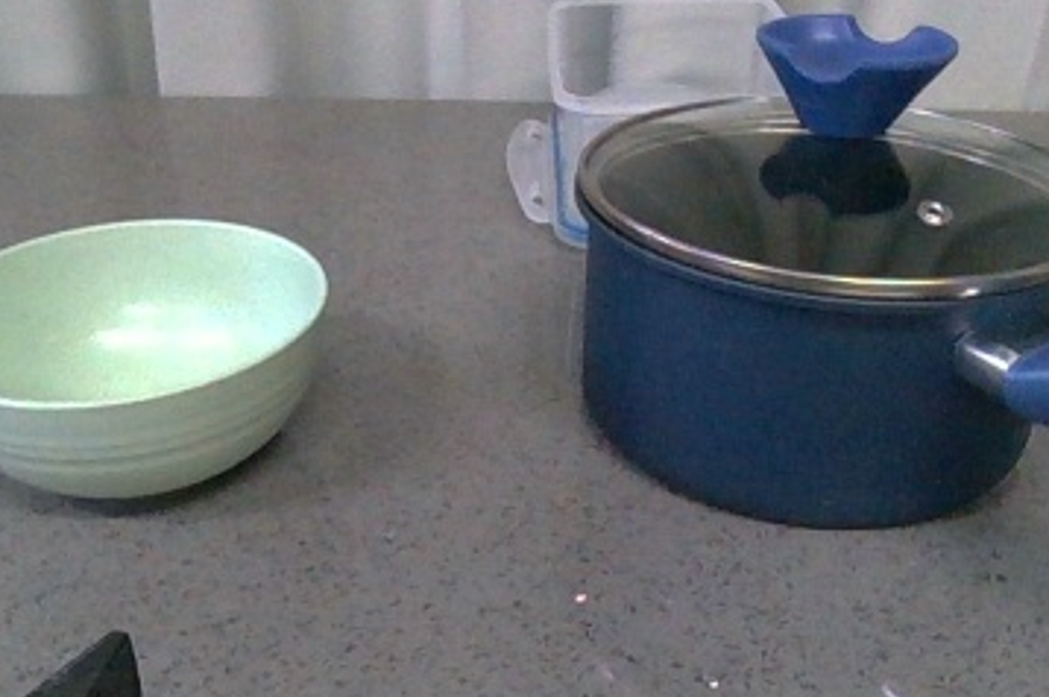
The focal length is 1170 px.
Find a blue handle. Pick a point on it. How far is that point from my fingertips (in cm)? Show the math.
Where the fingertips would meet: at (588, 666), depth ≈ 10.0 cm
Blue handle: at (851, 83), depth ≈ 34.5 cm
Ahead = object depth − fingertip depth = 34.5 − 10.0 = 24.5 cm
Right of the fingertips ≈ 9.7 cm
Down from the fingertips ≈ -11.7 cm
Total distance = √(ahead² + right² + down²) = √(24.5² + 9.7² + (-11.7)²) = 28.8 cm
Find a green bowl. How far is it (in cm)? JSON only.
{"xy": [115, 358], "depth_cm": 42.7}
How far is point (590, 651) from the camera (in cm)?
31.8
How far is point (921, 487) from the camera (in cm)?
35.5
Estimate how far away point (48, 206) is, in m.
0.605
